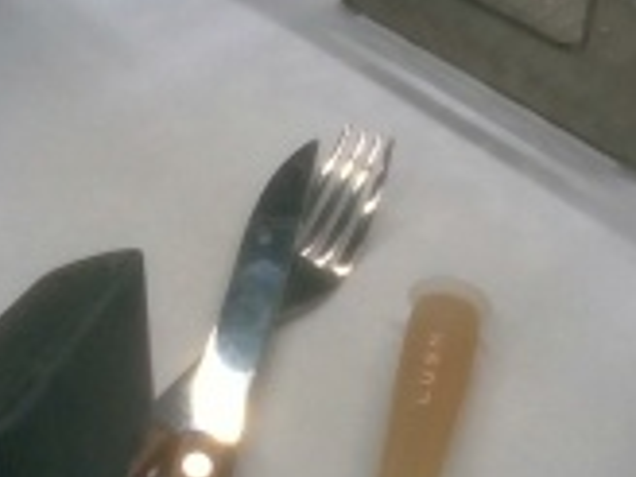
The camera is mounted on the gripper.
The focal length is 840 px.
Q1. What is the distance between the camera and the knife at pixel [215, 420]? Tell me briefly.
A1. Seen from the camera, the knife at pixel [215, 420] lies at a depth of 201 millimetres.

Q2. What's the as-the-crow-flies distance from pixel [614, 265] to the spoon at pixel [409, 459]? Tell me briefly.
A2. Pixel [614, 265] and the spoon at pixel [409, 459] are 90 millimetres apart.

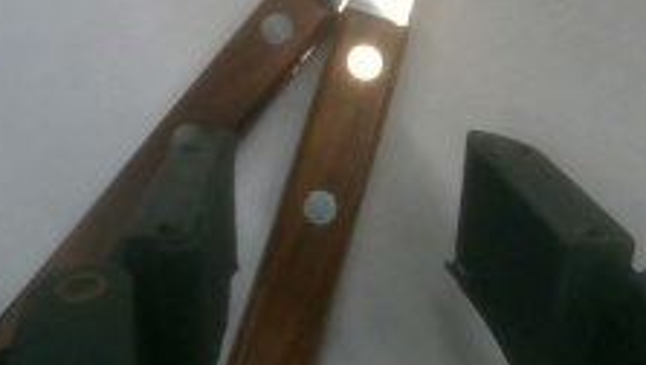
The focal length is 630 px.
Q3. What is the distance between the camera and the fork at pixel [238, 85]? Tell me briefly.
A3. Seen from the camera, the fork at pixel [238, 85] lies at a depth of 117 millimetres.

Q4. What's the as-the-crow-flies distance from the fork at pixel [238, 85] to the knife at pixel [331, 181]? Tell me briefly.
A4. The fork at pixel [238, 85] and the knife at pixel [331, 181] are 25 millimetres apart.

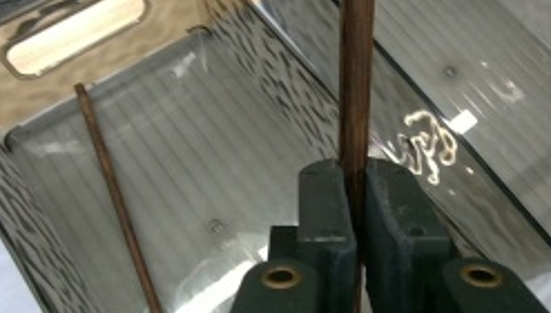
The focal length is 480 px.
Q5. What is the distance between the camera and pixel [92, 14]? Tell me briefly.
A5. Seen from the camera, pixel [92, 14] lies at a depth of 281 millimetres.

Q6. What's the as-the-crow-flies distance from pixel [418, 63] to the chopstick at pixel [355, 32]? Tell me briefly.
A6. Pixel [418, 63] and the chopstick at pixel [355, 32] are 261 millimetres apart.

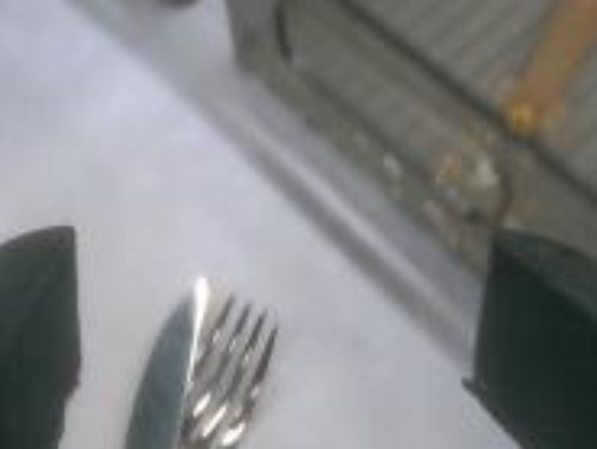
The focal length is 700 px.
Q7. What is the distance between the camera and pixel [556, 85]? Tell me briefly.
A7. Seen from the camera, pixel [556, 85] lies at a depth of 244 millimetres.

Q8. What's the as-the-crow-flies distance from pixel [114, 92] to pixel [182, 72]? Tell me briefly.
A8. Pixel [114, 92] and pixel [182, 72] are 26 millimetres apart.

